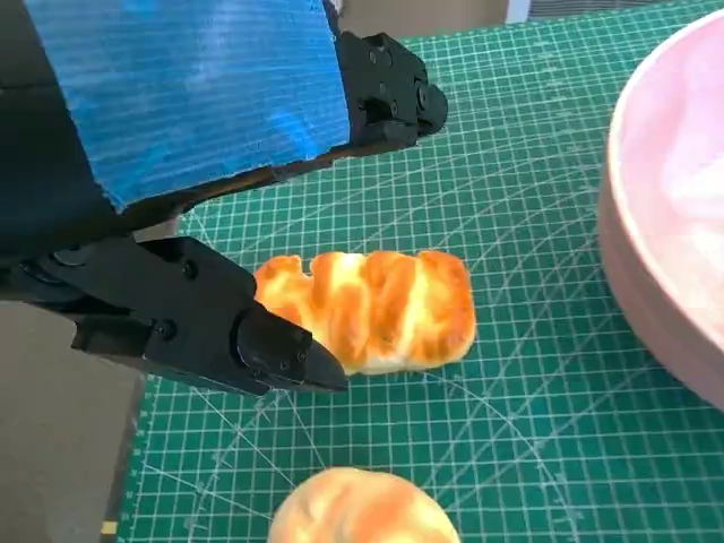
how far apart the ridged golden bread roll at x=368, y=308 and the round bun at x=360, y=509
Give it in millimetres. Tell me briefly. Estimated: 82 mm.
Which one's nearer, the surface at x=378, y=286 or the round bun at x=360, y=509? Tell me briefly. The round bun at x=360, y=509, it seems.
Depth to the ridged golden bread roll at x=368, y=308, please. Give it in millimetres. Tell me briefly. It's 203 mm away.
